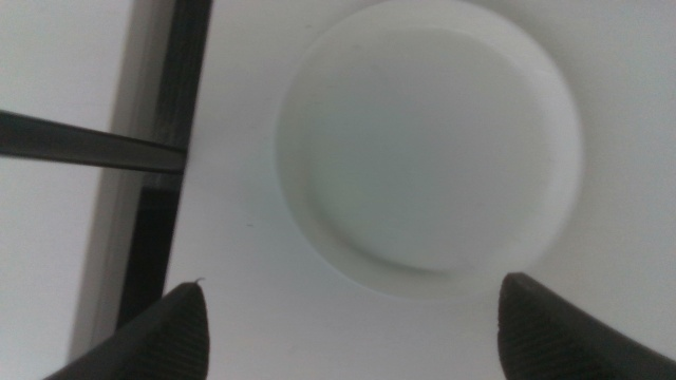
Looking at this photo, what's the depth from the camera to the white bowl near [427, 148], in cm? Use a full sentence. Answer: Seen from the camera, the white bowl near [427, 148] lies at a depth of 30.2cm.
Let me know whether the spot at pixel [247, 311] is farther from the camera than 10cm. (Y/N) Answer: Y
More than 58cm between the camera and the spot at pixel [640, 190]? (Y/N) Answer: N
